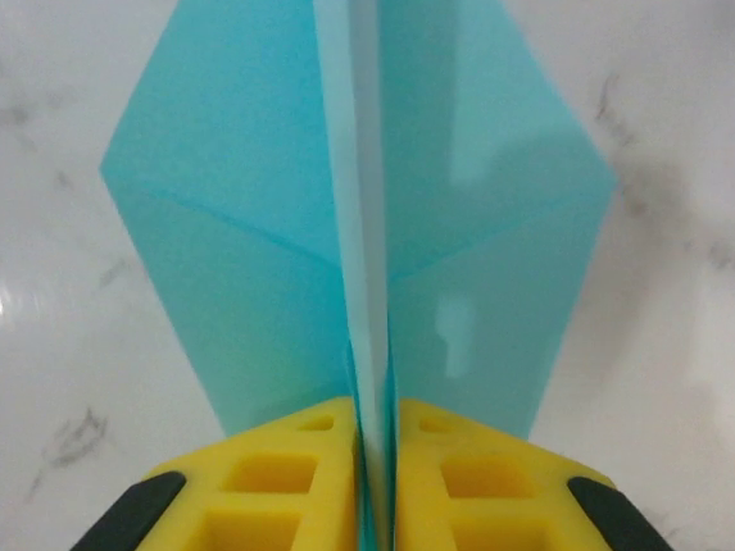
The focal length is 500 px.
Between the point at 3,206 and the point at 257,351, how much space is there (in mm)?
62

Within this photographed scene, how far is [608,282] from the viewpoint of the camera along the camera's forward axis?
132 millimetres

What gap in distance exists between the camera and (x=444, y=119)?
11.2 cm

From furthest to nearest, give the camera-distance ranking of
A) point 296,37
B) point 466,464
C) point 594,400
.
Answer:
1. point 594,400
2. point 296,37
3. point 466,464

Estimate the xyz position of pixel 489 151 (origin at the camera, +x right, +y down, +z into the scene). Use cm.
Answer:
(2.9, -2.9, 11.8)

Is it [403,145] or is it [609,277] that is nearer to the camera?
[403,145]

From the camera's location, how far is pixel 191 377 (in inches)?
4.48

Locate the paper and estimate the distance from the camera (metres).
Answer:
(477,219), 0.119 metres

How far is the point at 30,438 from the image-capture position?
10.8 cm

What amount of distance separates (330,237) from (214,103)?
1.41 inches

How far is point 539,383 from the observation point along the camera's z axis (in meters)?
0.129

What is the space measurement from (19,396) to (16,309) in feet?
0.061

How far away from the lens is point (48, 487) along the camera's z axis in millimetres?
109

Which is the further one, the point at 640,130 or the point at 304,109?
the point at 640,130

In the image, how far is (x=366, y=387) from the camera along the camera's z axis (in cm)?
7.5

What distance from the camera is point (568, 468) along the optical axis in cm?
6.5

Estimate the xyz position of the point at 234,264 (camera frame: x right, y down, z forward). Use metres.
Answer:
(-0.028, -0.002, 0.105)
